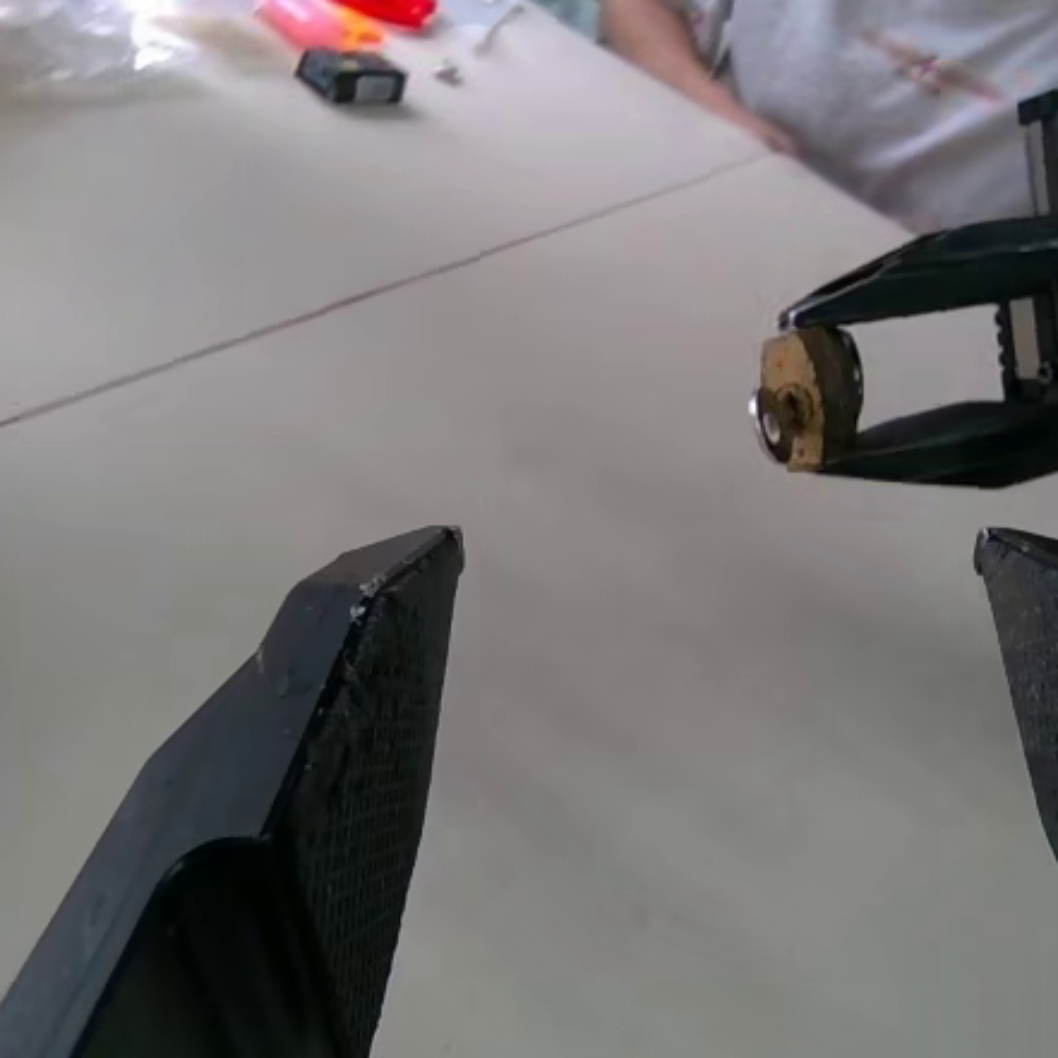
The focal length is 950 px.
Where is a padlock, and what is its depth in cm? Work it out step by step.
Pixel: (804, 399)
Opposite edges: (807, 329), (807, 471)
Apparent size = 471 - 329 = 142 px
Physical size: about 2.7 cm
Distance = focal length * physical size / apparent size = 950 * 2.7 / 142 = 18.1 cm
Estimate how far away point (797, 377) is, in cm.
17.8
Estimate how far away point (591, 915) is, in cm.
19.6
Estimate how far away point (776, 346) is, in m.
0.181
